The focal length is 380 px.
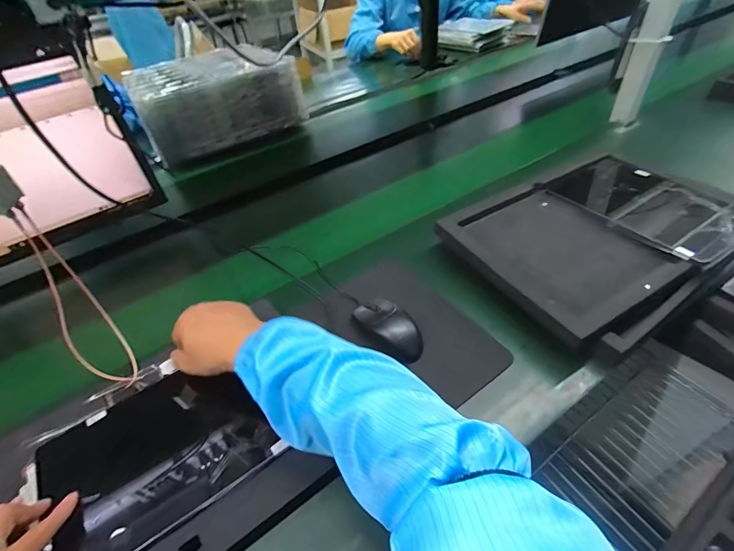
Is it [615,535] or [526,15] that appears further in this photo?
[526,15]

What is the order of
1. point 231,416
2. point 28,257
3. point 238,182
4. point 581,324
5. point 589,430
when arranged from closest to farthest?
point 581,324
point 589,430
point 28,257
point 231,416
point 238,182

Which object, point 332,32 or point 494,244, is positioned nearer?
point 494,244

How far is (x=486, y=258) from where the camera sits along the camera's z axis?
559 millimetres

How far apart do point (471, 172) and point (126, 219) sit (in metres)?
0.798

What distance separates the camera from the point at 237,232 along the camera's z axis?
830 millimetres

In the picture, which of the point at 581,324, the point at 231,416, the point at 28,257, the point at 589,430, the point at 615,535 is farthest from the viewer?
the point at 231,416

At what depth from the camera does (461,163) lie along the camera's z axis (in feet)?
3.309

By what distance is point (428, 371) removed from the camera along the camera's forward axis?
26.39 inches

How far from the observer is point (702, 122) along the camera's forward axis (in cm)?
109.8

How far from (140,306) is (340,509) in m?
0.470

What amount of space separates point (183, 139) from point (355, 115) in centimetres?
51.1

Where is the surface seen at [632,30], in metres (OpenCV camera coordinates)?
(0.558, -0.515, 0.792)

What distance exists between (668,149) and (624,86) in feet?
1.611

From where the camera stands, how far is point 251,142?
104.6 cm

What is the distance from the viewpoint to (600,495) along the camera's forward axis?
0.548m

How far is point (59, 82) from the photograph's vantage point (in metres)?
0.565

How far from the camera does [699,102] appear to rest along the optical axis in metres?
1.084

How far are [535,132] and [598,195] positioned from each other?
0.255 m

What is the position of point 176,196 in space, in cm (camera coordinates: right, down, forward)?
(-47.7, -19.6, 94.4)

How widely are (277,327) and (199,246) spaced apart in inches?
20.63

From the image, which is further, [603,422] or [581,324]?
[603,422]

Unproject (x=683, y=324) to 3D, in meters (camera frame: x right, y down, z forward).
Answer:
(0.492, 0.077, 0.588)
